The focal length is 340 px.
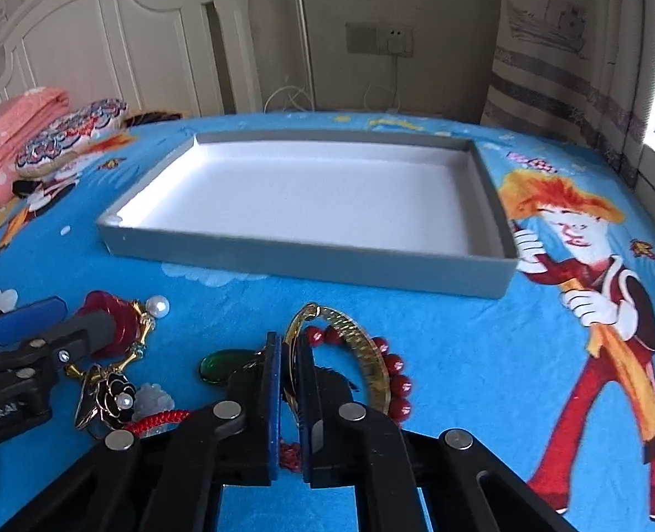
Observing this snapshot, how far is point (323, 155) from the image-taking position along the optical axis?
0.33m

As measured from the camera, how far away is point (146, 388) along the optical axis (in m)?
0.15

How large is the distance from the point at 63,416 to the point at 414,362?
20.2cm

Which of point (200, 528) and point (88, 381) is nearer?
point (200, 528)

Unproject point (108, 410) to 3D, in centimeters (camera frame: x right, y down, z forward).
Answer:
(-10.1, 7.0, 12.6)

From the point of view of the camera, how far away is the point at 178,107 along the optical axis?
37.32 inches

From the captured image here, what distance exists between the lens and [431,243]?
9.12 inches

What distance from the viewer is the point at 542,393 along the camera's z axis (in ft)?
0.48

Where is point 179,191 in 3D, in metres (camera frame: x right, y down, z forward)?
(-0.144, -0.073, 0.306)

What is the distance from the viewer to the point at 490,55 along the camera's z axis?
2.328ft

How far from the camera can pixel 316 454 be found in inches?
2.50

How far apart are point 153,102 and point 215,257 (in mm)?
1045

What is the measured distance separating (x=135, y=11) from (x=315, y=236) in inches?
42.20

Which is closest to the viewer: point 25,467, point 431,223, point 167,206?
point 25,467

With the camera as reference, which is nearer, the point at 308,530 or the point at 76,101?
the point at 308,530

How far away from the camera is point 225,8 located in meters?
0.69

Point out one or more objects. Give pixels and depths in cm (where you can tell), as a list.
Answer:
- green stone (222, 366): 16.5 cm
- gold bangle (357, 349)
- red bead bracelet (396, 380)
- grey tray (310, 255): 19.6 cm

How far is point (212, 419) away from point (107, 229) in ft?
0.72
